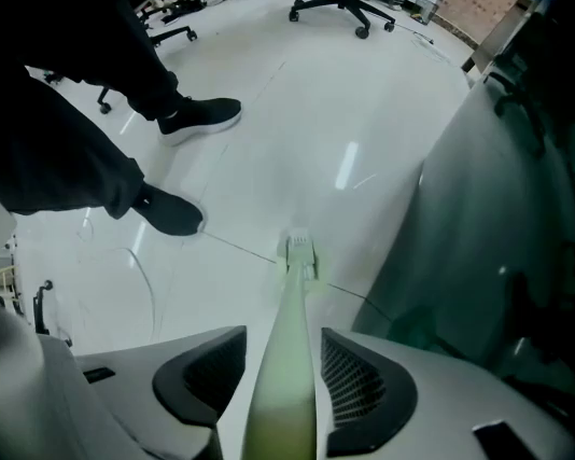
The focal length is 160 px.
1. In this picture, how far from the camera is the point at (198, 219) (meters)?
I'd estimate 0.509 meters.
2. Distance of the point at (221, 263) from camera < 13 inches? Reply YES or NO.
NO
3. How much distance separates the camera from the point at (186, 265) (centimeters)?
Its depth is about 52.7 centimeters.
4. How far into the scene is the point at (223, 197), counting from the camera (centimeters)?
That's 54.8 centimeters.
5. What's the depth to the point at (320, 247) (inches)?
20.2 inches from the camera.
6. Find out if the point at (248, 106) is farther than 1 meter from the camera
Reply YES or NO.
NO
